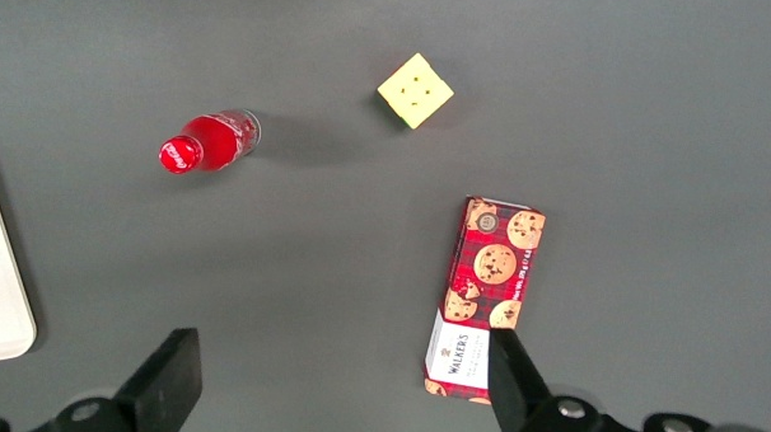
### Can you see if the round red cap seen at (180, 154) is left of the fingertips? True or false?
True.

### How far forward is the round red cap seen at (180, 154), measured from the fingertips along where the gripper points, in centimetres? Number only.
22.6

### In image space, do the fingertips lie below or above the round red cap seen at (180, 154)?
Below.

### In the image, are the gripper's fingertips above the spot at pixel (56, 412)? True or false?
True.

